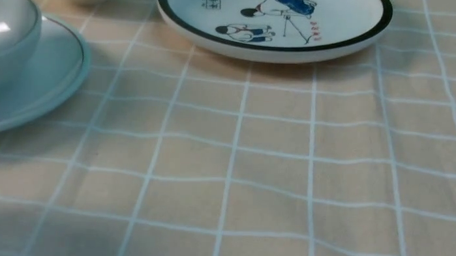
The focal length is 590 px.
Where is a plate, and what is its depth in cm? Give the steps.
Position in the image: (263, 9)
Edges: (158, 4), (392, 15)
Apparent size = √((392 − 158)² + (15 − 4)²) = 234 px
Actual size ≈ 18.6 cm
Distance = focal length × actual size ÷ apparent size = 590 × 18.6 ÷ 234 = 46.9 cm
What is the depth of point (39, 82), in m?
0.403
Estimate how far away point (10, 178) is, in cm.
34.8
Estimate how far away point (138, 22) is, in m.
0.505
